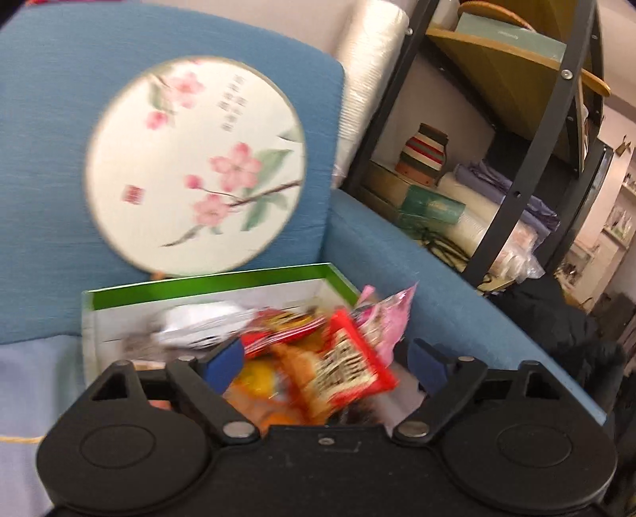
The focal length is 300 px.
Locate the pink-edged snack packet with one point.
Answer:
(382, 318)

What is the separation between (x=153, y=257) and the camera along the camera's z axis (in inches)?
9.30

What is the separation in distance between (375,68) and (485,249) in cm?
28.6

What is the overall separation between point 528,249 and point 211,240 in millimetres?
635

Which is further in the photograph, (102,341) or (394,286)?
(394,286)

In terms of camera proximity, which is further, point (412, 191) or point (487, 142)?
point (487, 142)

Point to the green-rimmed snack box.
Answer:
(207, 278)

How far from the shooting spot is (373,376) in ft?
0.75

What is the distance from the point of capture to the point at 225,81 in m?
0.20

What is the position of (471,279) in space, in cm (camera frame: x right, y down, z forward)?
(18.7, 0.8, 34.9)

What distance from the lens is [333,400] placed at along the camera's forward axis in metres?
0.21

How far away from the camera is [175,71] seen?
170 millimetres

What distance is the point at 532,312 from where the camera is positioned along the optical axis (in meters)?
0.42

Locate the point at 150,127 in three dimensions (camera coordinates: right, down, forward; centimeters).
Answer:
(-13.9, -11.5, 18.3)

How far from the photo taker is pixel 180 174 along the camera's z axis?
21.7 centimetres

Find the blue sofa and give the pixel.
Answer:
(398, 255)

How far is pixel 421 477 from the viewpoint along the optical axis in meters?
0.05

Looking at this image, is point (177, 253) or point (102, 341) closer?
point (102, 341)

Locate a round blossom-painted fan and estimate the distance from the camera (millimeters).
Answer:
(195, 167), 221 millimeters

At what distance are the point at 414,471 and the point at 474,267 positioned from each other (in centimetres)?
34.6

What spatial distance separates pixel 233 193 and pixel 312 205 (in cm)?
11.1

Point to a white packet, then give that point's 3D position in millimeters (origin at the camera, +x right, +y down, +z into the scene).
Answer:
(199, 326), at (-95, 40, 206)

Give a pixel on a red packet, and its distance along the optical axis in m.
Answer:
(350, 366), 0.225 m
